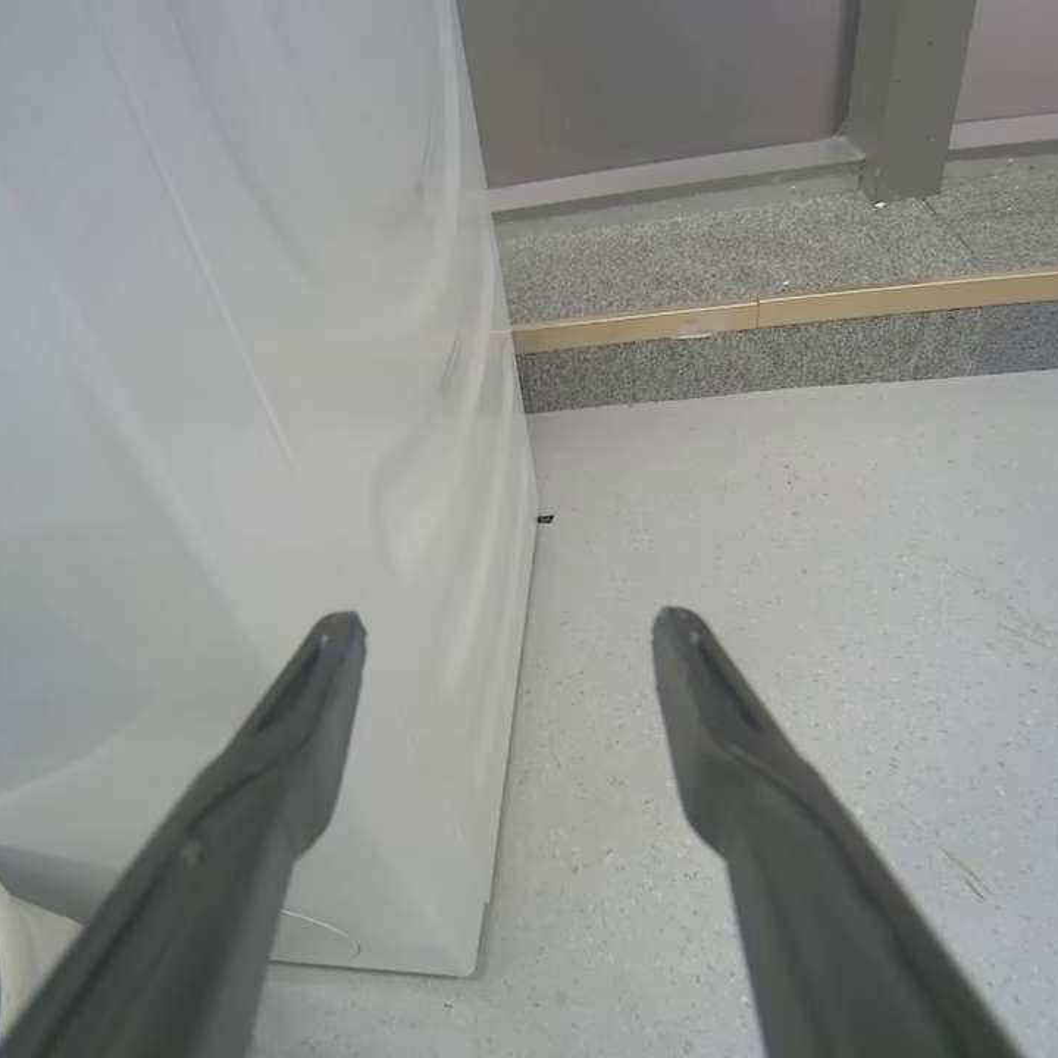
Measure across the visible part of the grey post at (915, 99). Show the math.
Actual span: about 12.6 cm
Endpoints: (851, 93), (956, 103)
Apparent span = sqrt((956 - 851)^2 + (103 - 93)^2) = 105 px
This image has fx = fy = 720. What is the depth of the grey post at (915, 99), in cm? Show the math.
Depth = focal length * actual span / apparent span = 720 * 12.6 / 105 = 86.4 cm
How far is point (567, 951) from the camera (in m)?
0.448
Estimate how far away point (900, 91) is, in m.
0.836
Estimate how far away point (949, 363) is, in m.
0.813
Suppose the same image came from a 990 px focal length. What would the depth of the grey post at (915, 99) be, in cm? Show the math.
Depth = focal length * actual span / apparent span = 990 * 12.6 / 105 = 118.8 cm
